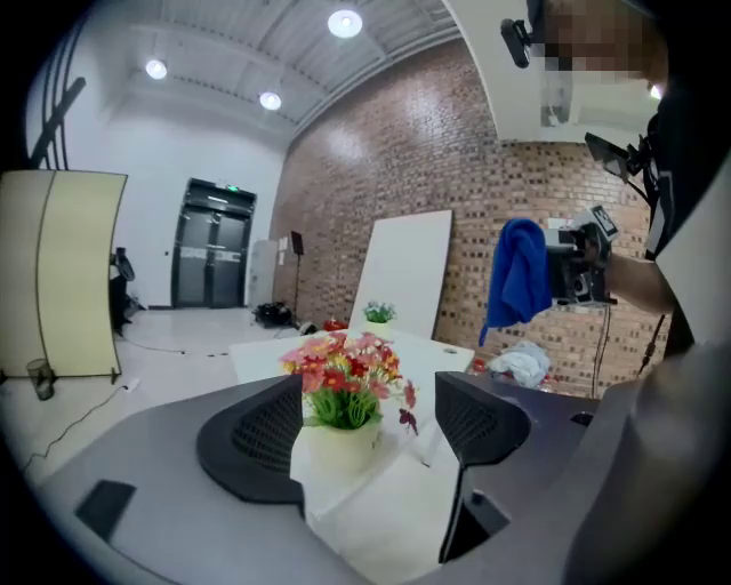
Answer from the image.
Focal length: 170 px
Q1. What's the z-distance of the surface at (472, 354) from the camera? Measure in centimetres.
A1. roughly 68.3 cm

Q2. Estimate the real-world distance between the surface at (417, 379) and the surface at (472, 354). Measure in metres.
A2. roughly 0.370 m

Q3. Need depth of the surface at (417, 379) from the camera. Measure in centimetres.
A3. roughly 48.4 cm

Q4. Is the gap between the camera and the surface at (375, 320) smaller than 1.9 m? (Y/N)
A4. Y

